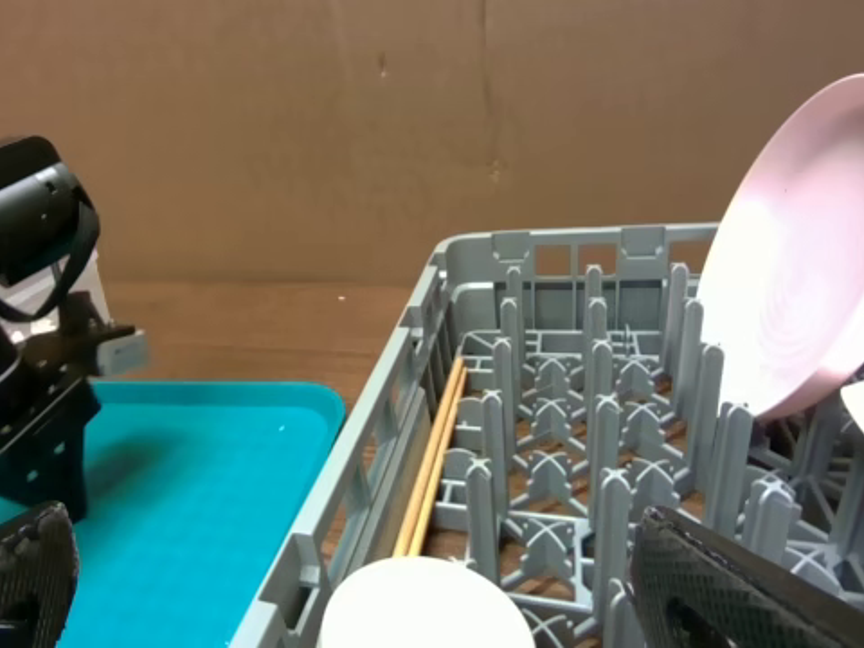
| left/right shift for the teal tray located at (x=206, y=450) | Left by 11.0 centimetres |
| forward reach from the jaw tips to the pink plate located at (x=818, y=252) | 22.3 centimetres |
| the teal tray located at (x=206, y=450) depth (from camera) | 43.5 centimetres |
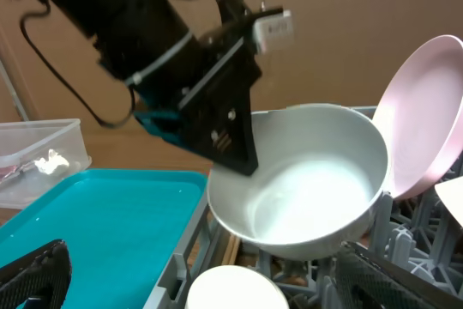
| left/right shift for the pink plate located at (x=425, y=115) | Right by 24.7 centimetres |
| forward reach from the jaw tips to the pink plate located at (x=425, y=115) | 22.6 centimetres |
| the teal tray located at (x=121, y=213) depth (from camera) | 44.0 centimetres |
